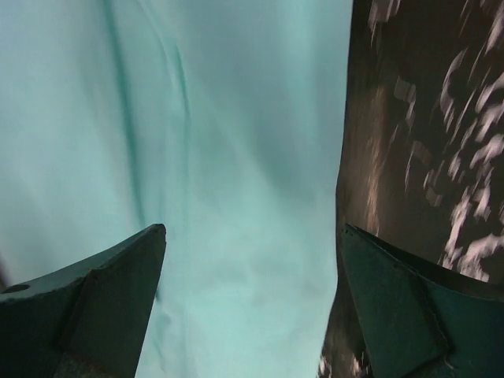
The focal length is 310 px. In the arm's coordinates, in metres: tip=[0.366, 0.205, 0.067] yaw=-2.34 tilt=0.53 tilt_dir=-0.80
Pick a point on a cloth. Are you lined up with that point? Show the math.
Cloth: at (187, 116)
Where the gripper would land: (250, 196)
Gap right in the image ≈ -0.035 m
Gap up in the image ≈ 0.051 m
Image right, in the arm's axes = (cos(yaw), sin(yaw)) = (cos(-2.34), sin(-2.34)) = (-0.696, -0.718)
Image up, in the arm's axes = (-sin(yaw), cos(yaw)) = (0.718, -0.696)
Move = gap right · image right + gap up · image up = -0.035 · (-0.696, -0.718) + 0.051 · (0.718, -0.696) = (0.061, -0.010) m
Target = tip + move = (0.366, 0.205) + (0.061, -0.010) = (0.427, 0.195) m
Length of the move = √(0.061² + (-0.010)²) = 0.062 m
Lined up (within 0.02 m)? 0.062 ≥ 0.02, so no
